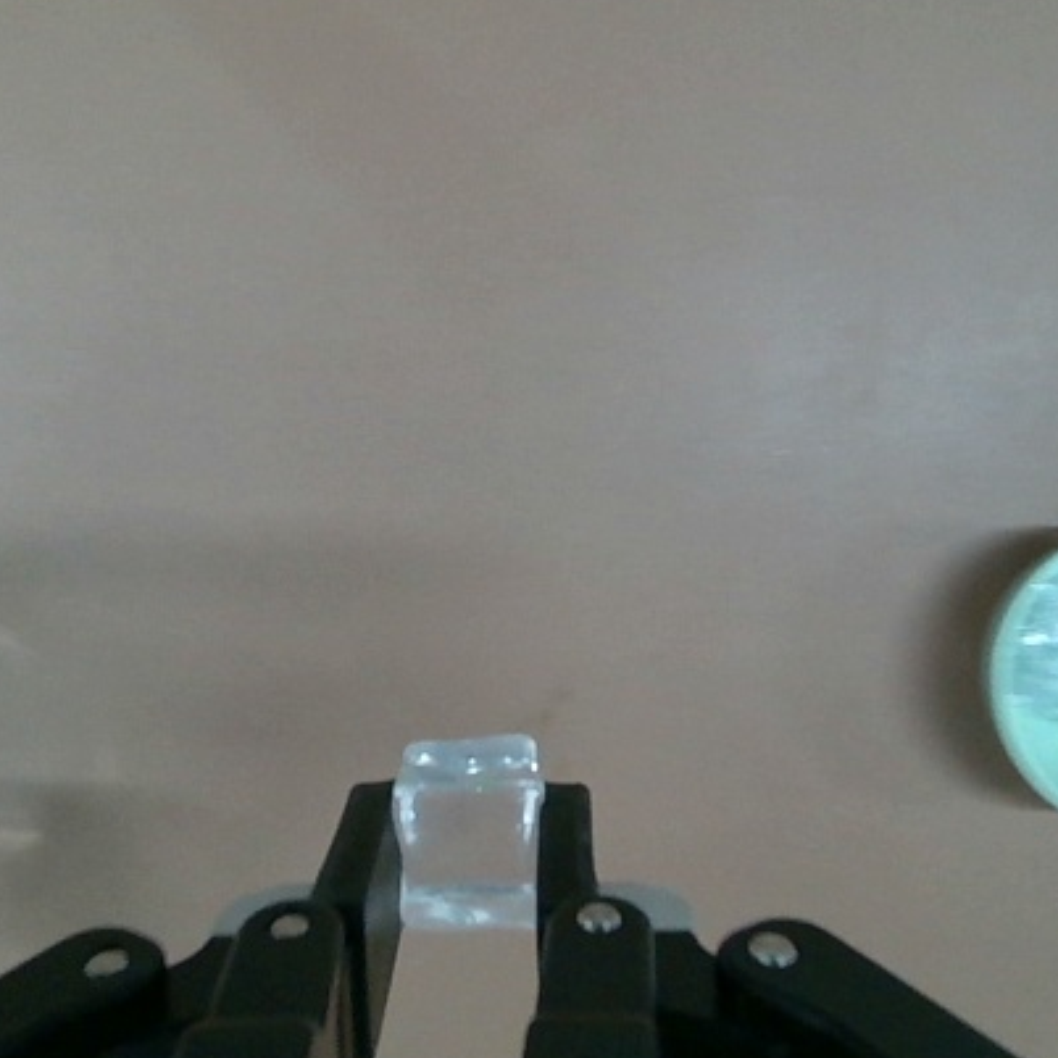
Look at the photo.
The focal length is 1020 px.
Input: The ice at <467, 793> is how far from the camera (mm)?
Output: Its depth is about 148 mm.
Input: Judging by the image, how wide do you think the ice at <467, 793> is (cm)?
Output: It's about 2 cm across.
